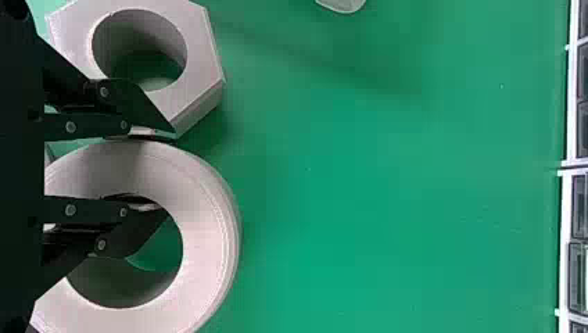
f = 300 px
- distance the hex nut @ 197,49 and pixel 509,255
A rough figure will do. Tell me briefly.
- ~364 mm
- Please report the distance between the lens and the hex nut @ 197,49. A rough figure will do. Tell me briefly.
- I'd say 181 mm.
- Say the depth of pixel 515,56. A rough figure will do. Tell me briefly.
- 360 mm, roughly.
- What's the z-distance of pixel 303,14 from the camera? A rough figure will do. Tell me briefly.
- That's 268 mm.
- Please tell me the depth of pixel 490,35 as seen from the camera. A rough figure will do. Tell me briefly.
- Depth: 351 mm.
- At what distance from the camera does pixel 530,287 appear? A rough figure will do. Tell me briefly.
- The camera is 326 mm from pixel 530,287.
